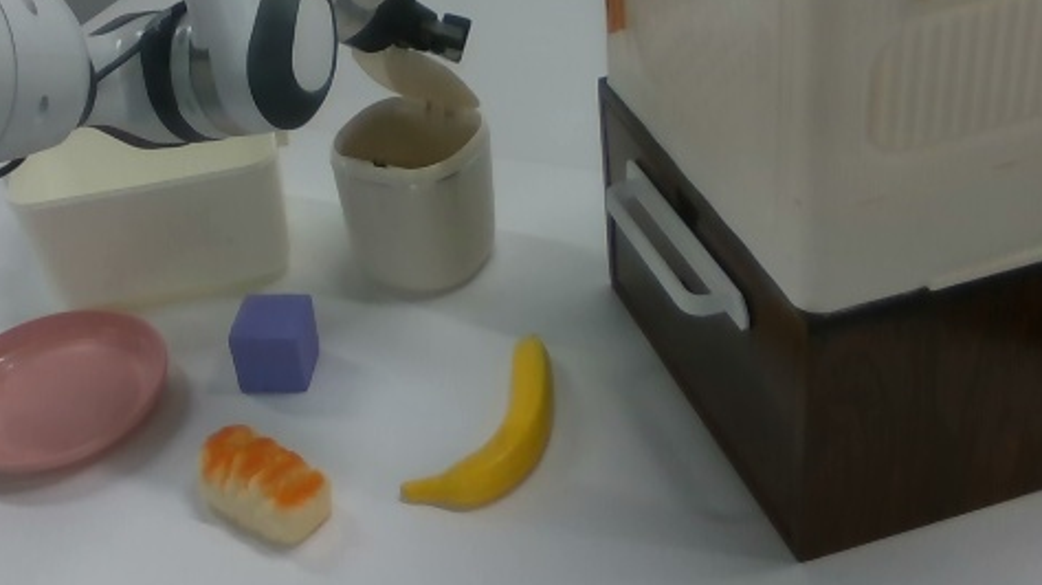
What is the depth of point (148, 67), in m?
0.920
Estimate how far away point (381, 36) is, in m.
1.045
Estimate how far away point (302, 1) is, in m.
0.897
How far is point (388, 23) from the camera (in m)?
1.036
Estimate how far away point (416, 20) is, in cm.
106.1
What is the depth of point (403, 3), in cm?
104.3
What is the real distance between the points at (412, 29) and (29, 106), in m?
0.431
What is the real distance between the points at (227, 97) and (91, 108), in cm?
9.4
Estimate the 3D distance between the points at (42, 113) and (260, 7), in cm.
22.0
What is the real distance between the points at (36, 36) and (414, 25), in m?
0.420
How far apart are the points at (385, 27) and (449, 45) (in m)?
0.066
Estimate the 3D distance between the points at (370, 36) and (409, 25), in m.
0.037
